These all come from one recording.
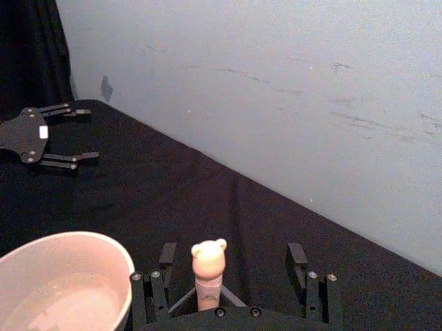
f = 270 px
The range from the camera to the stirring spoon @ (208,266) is 154 mm.
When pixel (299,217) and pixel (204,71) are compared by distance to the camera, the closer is pixel (299,217).
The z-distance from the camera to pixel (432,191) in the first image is 319 mm.
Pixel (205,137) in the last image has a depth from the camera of 555 mm.
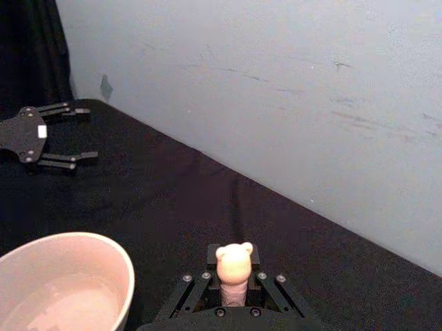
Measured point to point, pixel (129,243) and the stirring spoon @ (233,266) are 262 mm apart.
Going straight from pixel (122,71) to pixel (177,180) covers 364 mm.
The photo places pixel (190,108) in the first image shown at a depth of 553 mm.
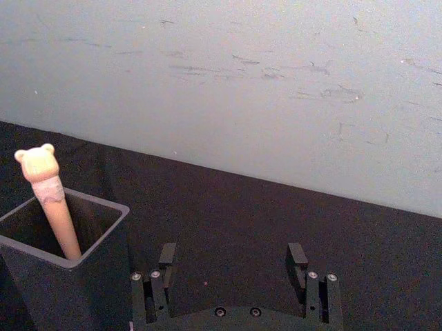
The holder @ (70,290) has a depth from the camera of 150 mm.
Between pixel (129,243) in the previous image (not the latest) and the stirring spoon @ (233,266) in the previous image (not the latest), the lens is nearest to the stirring spoon @ (233,266) in the previous image (not the latest).
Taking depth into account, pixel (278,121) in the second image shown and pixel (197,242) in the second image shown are 219 mm apart.
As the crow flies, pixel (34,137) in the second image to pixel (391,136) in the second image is 419 mm.
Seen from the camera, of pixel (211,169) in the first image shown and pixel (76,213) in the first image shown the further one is pixel (211,169) in the first image shown.
